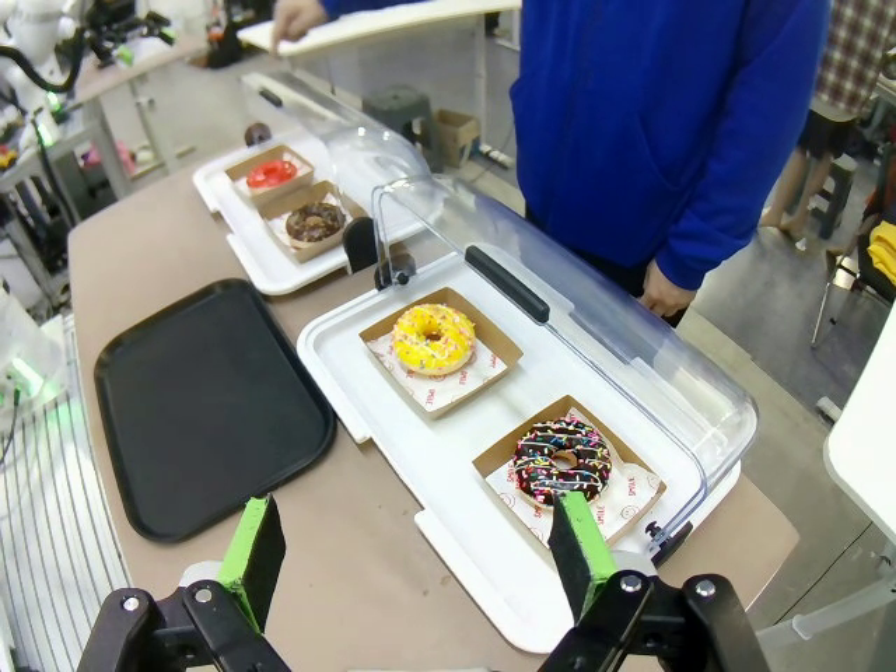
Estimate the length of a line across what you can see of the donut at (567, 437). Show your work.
True span ≈ 9.0 cm
Edge pixels: (514, 465), (609, 454)
Span in the image = √((609 - 514)² + (465 - 454)²) = 96 px
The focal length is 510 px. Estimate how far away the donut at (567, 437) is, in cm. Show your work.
Depth = focal length · true span / span in the image = 510 · 9.0 / 96 = 47.8 cm
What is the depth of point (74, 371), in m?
0.750
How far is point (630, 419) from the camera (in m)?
0.517
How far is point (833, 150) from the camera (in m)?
1.696
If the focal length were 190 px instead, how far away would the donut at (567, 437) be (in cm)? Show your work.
Depth = focal length · true span / span in the image = 190 · 9.0 / 96 = 17.8 cm
